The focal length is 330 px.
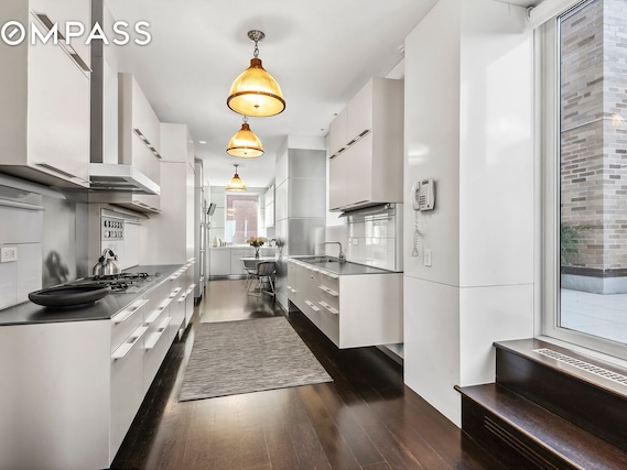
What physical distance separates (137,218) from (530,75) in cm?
378

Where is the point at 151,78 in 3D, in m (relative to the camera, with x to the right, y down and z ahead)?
(-1.64, -1.58, 3.29)

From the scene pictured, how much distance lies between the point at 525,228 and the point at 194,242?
4417mm

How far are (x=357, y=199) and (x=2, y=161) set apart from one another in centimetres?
264

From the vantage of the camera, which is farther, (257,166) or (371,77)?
(257,166)

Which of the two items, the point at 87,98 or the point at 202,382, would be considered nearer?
the point at 87,98

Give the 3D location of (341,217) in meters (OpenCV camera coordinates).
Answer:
(0.38, -0.24, 4.58)

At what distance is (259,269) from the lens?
5.95 meters

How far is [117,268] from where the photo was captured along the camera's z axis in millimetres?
2641

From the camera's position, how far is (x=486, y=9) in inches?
82.4

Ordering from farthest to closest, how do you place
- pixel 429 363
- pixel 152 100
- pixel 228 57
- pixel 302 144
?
1. pixel 302 144
2. pixel 152 100
3. pixel 228 57
4. pixel 429 363

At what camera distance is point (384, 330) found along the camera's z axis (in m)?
2.99

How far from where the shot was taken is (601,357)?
1783mm

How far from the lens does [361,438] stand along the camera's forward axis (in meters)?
1.94

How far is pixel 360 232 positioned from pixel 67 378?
10.1ft

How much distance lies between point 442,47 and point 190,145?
10.9 feet

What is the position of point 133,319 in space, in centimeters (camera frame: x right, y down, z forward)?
(-103, 48, 185)

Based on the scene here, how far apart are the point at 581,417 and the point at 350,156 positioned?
2708 millimetres

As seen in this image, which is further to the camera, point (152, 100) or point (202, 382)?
point (152, 100)

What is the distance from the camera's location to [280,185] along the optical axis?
5682 mm

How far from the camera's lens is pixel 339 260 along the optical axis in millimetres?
4217

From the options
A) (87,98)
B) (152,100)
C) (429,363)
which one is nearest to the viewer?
(87,98)

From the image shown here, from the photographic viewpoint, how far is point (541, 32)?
216cm
